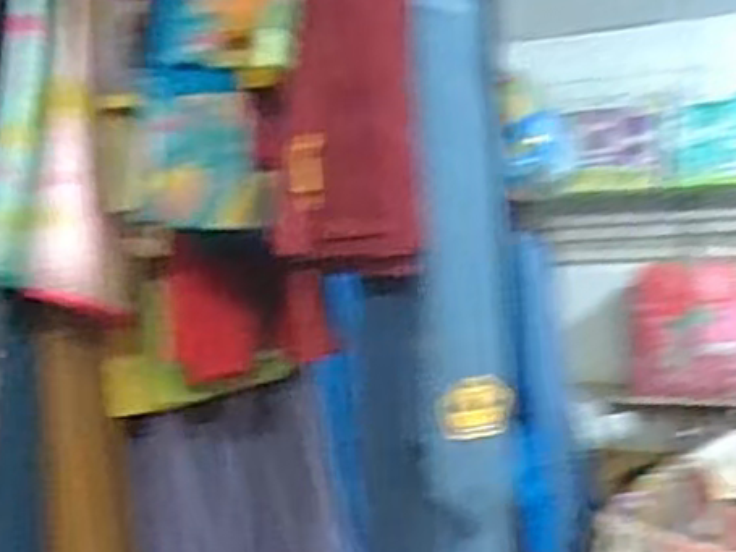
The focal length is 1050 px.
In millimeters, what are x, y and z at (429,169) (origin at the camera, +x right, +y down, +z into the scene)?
(42, -72, 737)

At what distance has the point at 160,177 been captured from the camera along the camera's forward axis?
77.2 centimetres

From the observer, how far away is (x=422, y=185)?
73.5 cm

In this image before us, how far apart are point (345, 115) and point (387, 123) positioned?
0.099ft

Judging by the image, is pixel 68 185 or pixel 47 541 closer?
pixel 68 185

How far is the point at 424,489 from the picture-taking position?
0.73m

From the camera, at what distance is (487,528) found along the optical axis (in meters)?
0.76

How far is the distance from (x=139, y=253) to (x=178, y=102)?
0.15 metres

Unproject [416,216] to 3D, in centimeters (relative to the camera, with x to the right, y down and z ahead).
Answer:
(3.3, -4.0, 73.2)

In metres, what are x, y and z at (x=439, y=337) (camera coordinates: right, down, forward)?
(0.050, 0.044, 0.740)

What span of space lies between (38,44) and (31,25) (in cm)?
1.5

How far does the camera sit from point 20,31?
0.79m

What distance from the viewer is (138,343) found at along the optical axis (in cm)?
87.2

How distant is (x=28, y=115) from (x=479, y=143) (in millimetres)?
324

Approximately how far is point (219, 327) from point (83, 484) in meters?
0.18

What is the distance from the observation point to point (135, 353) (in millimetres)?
871

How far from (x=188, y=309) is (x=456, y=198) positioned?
0.909ft

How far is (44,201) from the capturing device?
76.5cm

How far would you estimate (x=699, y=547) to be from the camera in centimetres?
203.3
